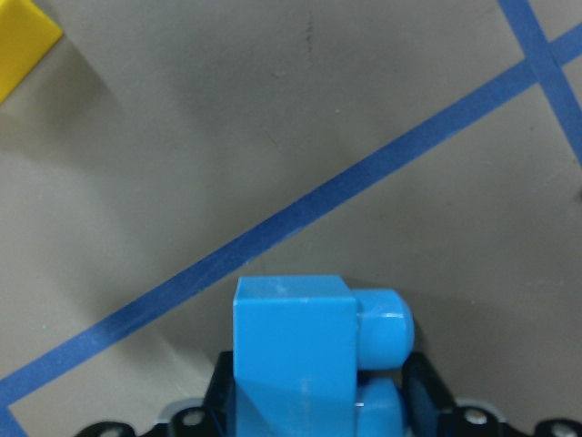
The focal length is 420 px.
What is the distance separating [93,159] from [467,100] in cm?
13.7

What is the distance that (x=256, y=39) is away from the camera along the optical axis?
14.8 centimetres

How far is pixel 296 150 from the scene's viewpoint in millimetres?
153

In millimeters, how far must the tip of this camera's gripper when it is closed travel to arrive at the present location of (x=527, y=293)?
84

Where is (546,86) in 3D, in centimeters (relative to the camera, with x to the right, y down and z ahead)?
(9.3, -4.9, 15.5)

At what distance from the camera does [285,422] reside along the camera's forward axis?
13.2cm

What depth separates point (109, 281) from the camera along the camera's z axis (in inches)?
6.05

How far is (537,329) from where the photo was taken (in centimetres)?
16.6

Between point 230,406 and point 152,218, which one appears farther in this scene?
point 152,218

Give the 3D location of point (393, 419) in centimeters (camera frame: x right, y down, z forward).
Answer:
(3.2, 6.6, 13.7)

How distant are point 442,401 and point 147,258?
0.356 feet

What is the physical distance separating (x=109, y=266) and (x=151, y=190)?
0.104 feet

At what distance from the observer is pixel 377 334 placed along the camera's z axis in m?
0.14

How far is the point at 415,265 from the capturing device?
0.16 meters

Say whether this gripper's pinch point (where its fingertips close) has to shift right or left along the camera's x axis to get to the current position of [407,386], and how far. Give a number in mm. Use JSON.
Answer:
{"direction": "right", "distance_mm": 28}

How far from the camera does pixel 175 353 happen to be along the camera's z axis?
15.8 cm

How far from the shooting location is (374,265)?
159 millimetres

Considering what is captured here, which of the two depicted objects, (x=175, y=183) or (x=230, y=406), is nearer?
(x=230, y=406)

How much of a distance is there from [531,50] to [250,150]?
4.30 inches

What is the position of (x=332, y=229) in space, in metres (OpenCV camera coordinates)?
(0.014, 0.005, 0.156)

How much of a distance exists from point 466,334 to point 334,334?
0.210 feet

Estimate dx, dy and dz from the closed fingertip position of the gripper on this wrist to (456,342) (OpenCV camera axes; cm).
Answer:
(5.1, -1.0, 0.4)

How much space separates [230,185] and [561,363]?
14.9cm
